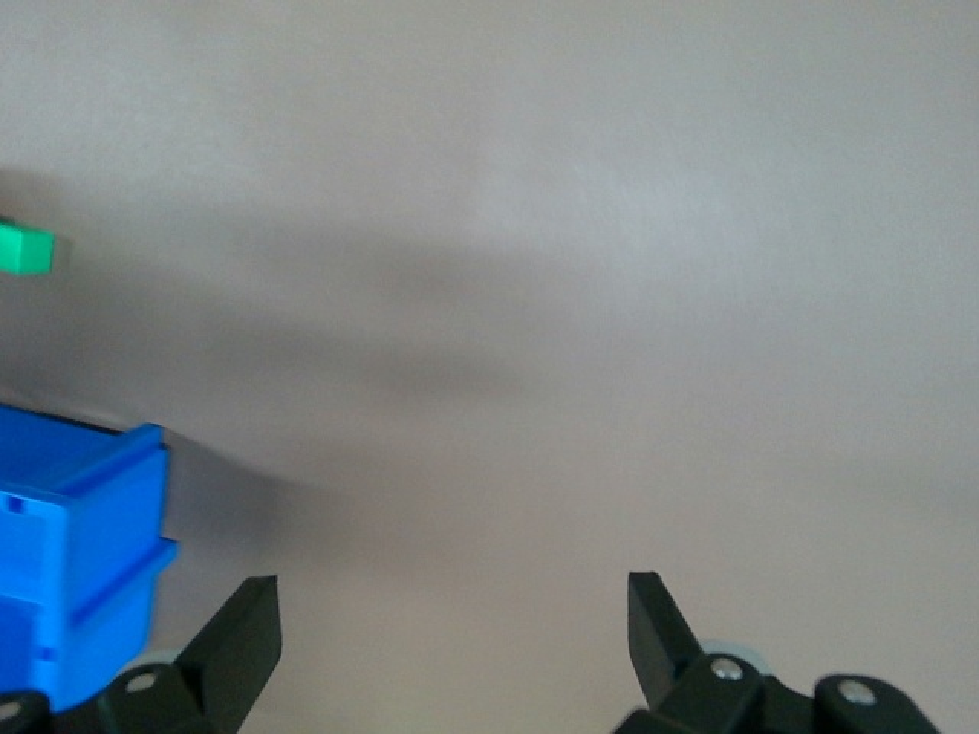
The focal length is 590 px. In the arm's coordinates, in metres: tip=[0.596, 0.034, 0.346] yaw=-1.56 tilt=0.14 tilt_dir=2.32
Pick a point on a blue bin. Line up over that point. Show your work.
Blue bin: at (83, 549)
Going straight down, the gripper lands at: (519, 353)
Offset right in the image ≈ -0.329 m
Offset up in the image ≈ -0.135 m
Image right, in the arm's axes = (cos(yaw), sin(yaw)) = (cos(-1.56), sin(-1.56)) = (0.011, -1.000)
Image up, in the arm's axes = (-sin(yaw), cos(yaw)) = (1.000, 0.011)
Move = offset right * image right + offset up * image up = -0.329 * (0.011, -1.000) + (-0.135) * (1.000, 0.011) = (-0.139, 0.328) m
New position = tip + move = (0.596, 0.034) + (-0.139, 0.328) = (0.457, 0.362) m
Length of the move = sqrt((-0.139)^2 + 0.328^2) = 0.356 m
Lined up before moving (within 0.02 m)? 0.356 >= 0.02, so no
